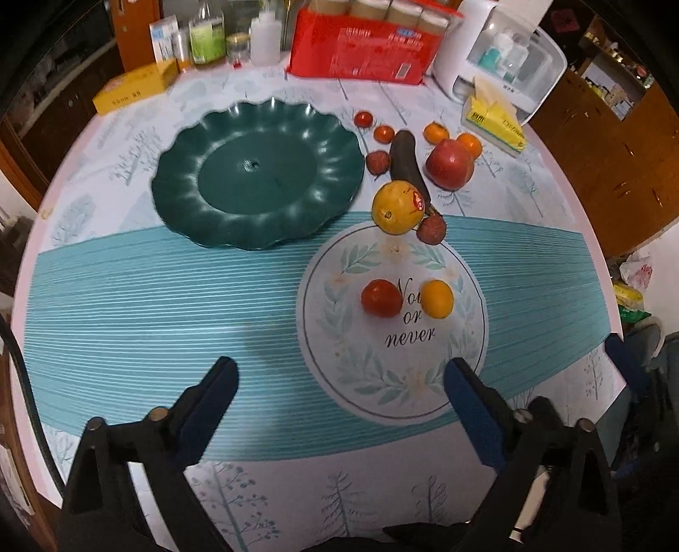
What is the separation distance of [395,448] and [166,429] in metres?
0.20

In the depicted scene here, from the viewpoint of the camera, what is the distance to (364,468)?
0.611 ft

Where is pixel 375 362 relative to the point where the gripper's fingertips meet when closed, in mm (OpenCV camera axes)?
(33, 31, 90)

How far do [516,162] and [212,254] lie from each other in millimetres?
551

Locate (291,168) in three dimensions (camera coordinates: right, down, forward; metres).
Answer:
(-0.052, -0.134, 0.269)

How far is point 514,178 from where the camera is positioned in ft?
1.19

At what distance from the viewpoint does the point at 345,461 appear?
18.7cm

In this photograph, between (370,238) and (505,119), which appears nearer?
(370,238)

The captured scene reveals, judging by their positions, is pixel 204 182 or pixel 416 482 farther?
pixel 204 182

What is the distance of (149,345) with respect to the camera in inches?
7.42

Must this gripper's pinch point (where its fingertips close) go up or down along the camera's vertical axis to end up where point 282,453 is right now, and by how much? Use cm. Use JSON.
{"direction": "down", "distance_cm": 10.2}

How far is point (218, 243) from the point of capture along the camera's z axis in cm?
20.4

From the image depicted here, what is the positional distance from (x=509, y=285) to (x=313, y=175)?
0.890 ft

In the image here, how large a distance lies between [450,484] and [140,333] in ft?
1.09

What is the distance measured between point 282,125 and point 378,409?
0.35 meters

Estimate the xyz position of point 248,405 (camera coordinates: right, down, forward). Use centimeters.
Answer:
(-7.3, 9.7, 19.0)

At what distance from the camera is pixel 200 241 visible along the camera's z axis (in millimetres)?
203

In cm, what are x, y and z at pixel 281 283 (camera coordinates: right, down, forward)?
(-5.0, -0.4, 23.0)

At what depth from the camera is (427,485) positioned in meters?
0.19

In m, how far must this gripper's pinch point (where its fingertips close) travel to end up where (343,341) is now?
0.09

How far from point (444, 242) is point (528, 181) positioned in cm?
30.7

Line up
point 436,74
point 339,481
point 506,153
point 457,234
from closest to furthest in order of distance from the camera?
point 339,481 < point 457,234 < point 506,153 < point 436,74

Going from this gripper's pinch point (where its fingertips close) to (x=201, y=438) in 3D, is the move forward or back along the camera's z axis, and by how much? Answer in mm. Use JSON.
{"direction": "back", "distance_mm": 58}

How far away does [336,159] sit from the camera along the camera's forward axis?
0.913 feet

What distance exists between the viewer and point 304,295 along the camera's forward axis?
0.756ft

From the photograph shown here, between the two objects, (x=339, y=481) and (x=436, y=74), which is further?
(x=436, y=74)

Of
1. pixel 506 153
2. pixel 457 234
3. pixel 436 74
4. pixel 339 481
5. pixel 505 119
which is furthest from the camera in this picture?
pixel 436 74
